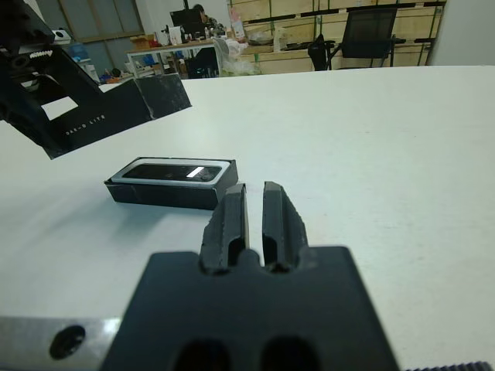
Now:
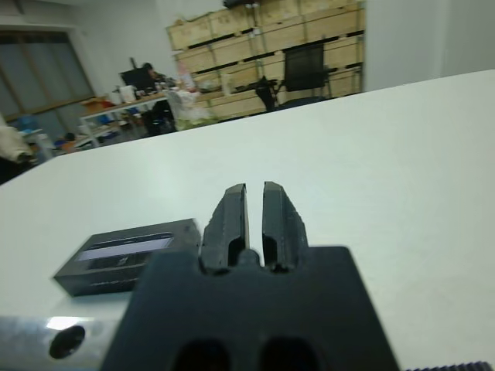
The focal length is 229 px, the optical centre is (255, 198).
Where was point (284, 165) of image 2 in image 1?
[333, 125]
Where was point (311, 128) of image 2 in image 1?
[368, 93]
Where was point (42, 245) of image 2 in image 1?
[89, 158]
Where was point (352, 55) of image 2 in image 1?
[425, 28]
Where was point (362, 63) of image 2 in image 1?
[434, 40]
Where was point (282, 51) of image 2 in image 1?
[347, 10]
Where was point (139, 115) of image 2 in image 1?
[183, 61]
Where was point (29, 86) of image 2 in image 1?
[83, 14]
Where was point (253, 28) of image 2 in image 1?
out of view
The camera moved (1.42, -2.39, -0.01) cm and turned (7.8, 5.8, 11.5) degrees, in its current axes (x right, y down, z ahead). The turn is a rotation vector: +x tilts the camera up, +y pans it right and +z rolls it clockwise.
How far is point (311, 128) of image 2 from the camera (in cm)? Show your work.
Same point in image 1: (368, 93)
Lens distortion: small
With the camera's turn undone = (368, 93) rotated by (-7.8, -5.8, -11.5) degrees = (318, 116)
Disparity in y = 116 − 128 = -12 px
Pixels from centre = 116 − 198 = -82 px
Depth = (focal length × move down − pixels from centre × move ahead) / disparity = (229 × (-2.39) − (-82) × (-0.01)) / (-12) = (-547.31 − 0.82) / (-12) = -548.13 / (-12) = 45.7 cm
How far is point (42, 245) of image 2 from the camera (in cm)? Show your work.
Same point in image 1: (89, 158)
Lens distortion: small
With the camera's turn undone = (89, 158) rotated by (-7.8, -5.8, -11.5) degrees = (50, 226)
Disparity in y = 226 − 245 = -19 px
Pixels from centre = 226 − 198 = 28 px
Depth = (focal length × move down − pixels from centre × move ahead) / disparity = (229 × (-2.39) − 28 × (-0.01)) / (-19) = (-547.31 − (-0.28)) / (-19) = -547.03 / (-19) = 28.8 cm
